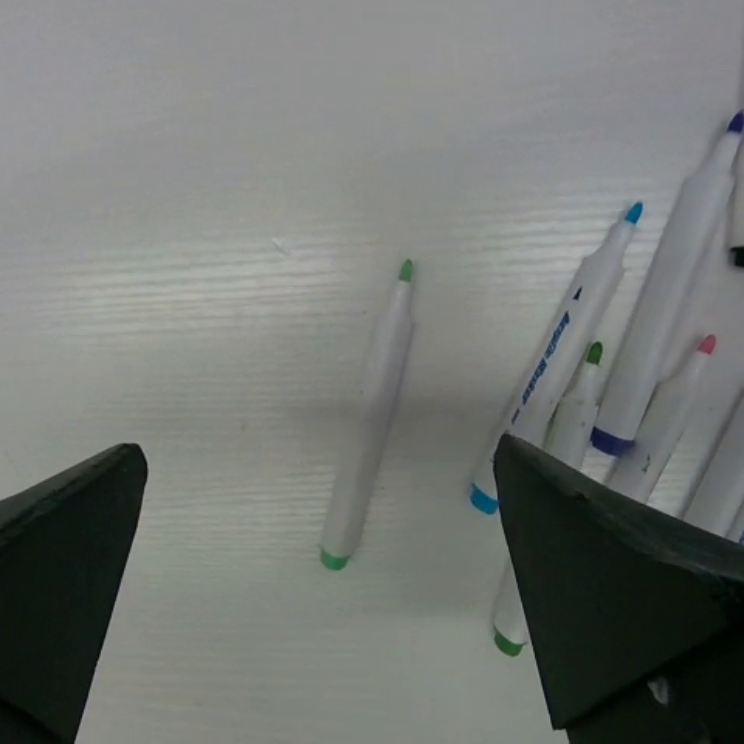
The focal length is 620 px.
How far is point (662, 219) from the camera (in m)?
0.196
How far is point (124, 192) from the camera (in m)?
0.223
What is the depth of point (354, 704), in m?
0.234
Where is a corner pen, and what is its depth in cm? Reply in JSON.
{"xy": [386, 355], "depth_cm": 21.6}
